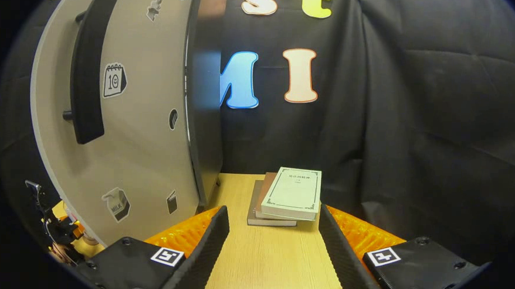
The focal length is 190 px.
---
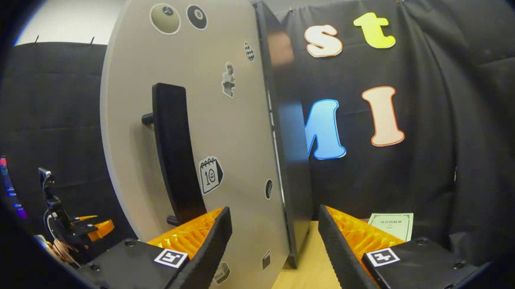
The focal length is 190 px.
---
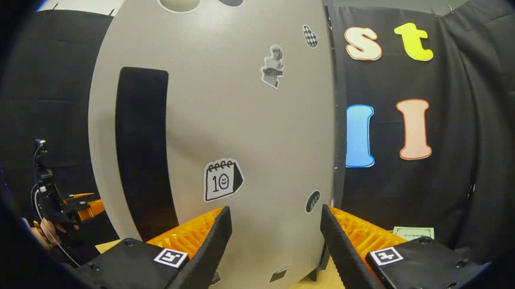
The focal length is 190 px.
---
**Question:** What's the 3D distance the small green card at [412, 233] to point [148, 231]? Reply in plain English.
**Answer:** Roughly 67.4cm in a straight line.

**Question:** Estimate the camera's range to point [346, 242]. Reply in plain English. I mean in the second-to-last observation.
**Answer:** Maybe 8.4cm.

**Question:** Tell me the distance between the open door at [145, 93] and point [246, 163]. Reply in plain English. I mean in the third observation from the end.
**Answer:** I get 62.9cm.

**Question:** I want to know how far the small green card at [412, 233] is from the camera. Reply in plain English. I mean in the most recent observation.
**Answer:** I'd say 37.4cm.

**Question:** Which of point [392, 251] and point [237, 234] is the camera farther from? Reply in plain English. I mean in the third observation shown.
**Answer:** Point [237, 234].

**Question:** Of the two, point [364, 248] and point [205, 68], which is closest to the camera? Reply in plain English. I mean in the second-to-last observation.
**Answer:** Should be point [364, 248].

